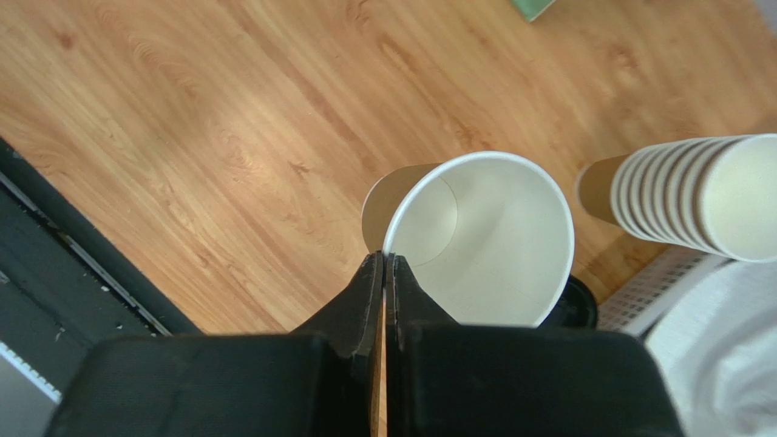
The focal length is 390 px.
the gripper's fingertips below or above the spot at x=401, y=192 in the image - Below
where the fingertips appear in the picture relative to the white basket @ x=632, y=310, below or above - Above
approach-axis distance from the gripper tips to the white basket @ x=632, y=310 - 3.8 inches
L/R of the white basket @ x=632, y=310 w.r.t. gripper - Right
